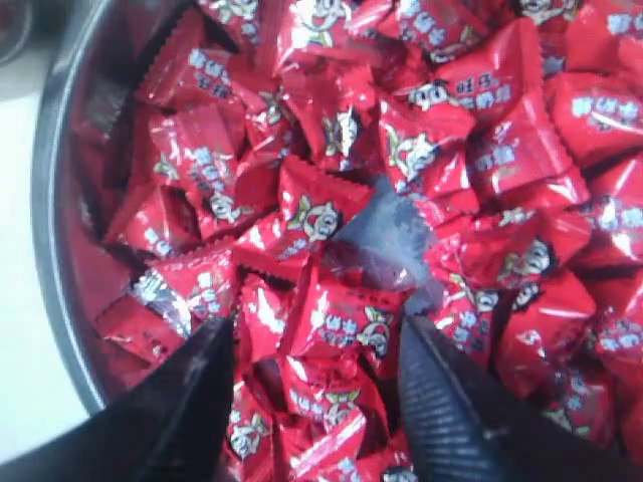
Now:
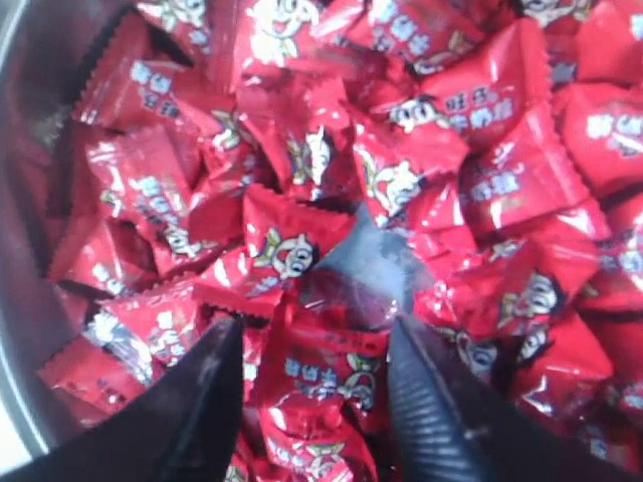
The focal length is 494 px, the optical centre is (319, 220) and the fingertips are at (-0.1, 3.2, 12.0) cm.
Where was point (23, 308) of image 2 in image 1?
[82, 267]
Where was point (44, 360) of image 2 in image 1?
[97, 315]
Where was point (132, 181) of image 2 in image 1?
[188, 151]
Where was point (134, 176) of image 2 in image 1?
[190, 146]
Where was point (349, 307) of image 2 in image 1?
[365, 271]
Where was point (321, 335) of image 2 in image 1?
[343, 292]
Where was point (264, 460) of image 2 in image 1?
[285, 411]
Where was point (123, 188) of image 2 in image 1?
[179, 157]
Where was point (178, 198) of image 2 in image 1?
[226, 167]
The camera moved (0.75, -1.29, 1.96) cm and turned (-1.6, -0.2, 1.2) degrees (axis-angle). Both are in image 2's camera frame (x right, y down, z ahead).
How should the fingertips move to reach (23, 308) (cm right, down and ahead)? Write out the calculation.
In image 1: (82, 267)
Lens distortion: small
With the camera's turn undone = (82, 267) rotated by (1.6, 0.2, -1.2) degrees = (86, 258)
Parallax in x = 86 − 23 = 63 px
Pixels from centre = 86 − 319 = -233 px
Depth = (focal length × move right − pixels from centre × move ahead) / parallax = (494 × 0.75 − (-233) × 1.96) / 63 = (370.5 − (-456.68)) / 63 = 827.18 / 63 = 13.1 cm
Right of the camera = (x − centre x) × depth / focal length = (23 − 319) × 13.1 / 494 = -7.8 cm
Down from the camera = (y − centre y) × depth / focal length = (308 − 220) × 13.1 / 494 = 2.3 cm
From the fingertips = (right, down, depth) − fingertips = (-7.8, 2.3, 13.1) − (-0.1, 3.2, 12.0) = (-7.7, -0.9, 1.1) cm
Would the fingertips close on that exact spot? no
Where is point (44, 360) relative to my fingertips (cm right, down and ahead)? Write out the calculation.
In image 1: (97, 315)
Lens distortion: small
With the camera's turn undone = (97, 315) rotated by (1.6, 0.2, -1.2) degrees = (102, 305)
Parallax in x = 102 − 44 = 58 px
Pixels from centre = 102 − 319 = -217 px
Depth = (focal length × move right − pixels from centre × move ahead) / parallax = (494 × 0.75 − (-217) × 1.96) / 58 = (370.5 − (-425.32)) / 58 = 795.82 / 58 = 13.7 cm
Right of the camera = (x − centre x) × depth / focal length = (44 − 319) × 13.7 / 494 = -7.6 cm
Down from the camera = (y − centre y) × depth / focal length = (360 − 220) × 13.7 / 494 = 3.9 cm
From the fingertips = (right, down, depth) − fingertips = (-7.6, 3.9, 13.7) − (-0.1, 3.2, 12.0) = (-7.5, 0.7, 1.7) cm
Would the fingertips close on that exact spot? no
